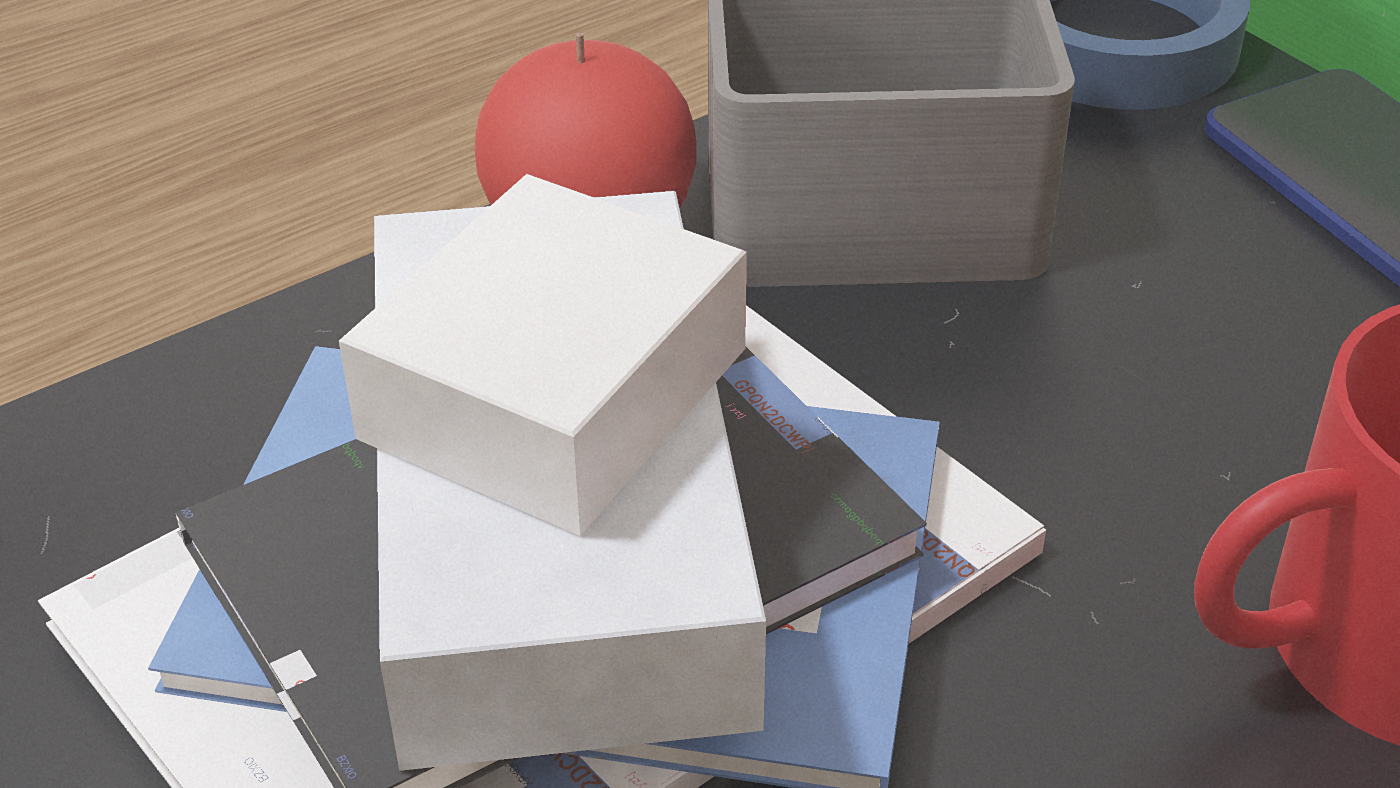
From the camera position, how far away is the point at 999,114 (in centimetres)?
61.8

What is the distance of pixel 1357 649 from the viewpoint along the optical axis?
505 mm

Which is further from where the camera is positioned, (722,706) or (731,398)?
(731,398)

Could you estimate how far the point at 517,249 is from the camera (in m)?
0.497

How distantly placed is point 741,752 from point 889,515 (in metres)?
0.083

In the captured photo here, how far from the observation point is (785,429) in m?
0.558

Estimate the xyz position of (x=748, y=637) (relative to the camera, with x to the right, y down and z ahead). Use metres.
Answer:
(0.011, 0.057, 0.452)

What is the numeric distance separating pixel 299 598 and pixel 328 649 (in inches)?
0.80

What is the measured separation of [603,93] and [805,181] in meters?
0.072

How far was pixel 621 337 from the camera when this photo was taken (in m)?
0.471

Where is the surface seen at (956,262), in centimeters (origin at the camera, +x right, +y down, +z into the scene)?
(8.7, -4.5, 65.8)

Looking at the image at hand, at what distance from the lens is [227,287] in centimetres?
212.0

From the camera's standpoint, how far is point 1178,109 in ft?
2.431

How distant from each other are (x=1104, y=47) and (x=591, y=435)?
356mm

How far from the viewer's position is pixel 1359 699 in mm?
513

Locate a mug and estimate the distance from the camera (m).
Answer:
(1330, 545), 0.500 m

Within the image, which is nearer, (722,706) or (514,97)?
(722,706)

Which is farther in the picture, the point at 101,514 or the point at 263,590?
the point at 101,514

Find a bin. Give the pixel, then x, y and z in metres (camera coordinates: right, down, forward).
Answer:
(886, 149), at (0.060, -0.079, 0.626)
